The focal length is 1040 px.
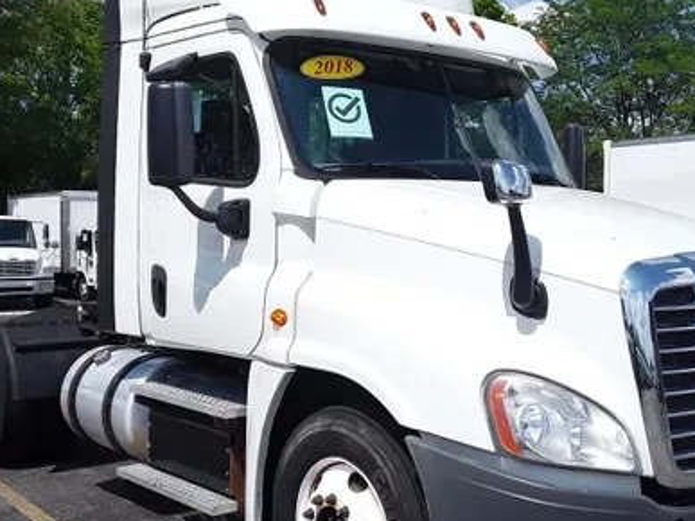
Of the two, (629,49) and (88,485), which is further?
(629,49)

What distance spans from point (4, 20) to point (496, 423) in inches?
1206

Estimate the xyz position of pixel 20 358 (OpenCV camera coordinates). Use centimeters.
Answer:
(-219, 66, 698)

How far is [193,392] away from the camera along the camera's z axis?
5.25 metres

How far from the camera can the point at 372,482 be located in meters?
3.92

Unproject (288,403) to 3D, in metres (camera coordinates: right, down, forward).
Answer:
(-0.26, 0.63, 4.60)

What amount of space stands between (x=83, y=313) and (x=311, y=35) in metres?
3.46

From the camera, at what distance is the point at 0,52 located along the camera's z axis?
31.7m

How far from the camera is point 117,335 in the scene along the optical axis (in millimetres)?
6420

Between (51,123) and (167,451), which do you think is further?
(51,123)

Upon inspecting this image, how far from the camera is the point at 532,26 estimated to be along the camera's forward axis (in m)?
37.7

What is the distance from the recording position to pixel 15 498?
6.58m

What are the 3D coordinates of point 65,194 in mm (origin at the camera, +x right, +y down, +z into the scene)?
(-7829, -1820, 28983)

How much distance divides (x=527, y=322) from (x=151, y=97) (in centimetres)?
201

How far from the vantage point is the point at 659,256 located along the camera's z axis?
3741mm

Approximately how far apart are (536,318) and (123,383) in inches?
120

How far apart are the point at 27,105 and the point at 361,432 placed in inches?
1321

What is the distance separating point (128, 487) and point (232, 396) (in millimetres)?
2081

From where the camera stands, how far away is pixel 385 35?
15.9ft

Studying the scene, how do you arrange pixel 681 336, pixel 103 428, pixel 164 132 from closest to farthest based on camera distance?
pixel 681 336 → pixel 164 132 → pixel 103 428

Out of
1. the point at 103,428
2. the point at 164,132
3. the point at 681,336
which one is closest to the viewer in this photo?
the point at 681,336

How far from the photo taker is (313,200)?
4455mm
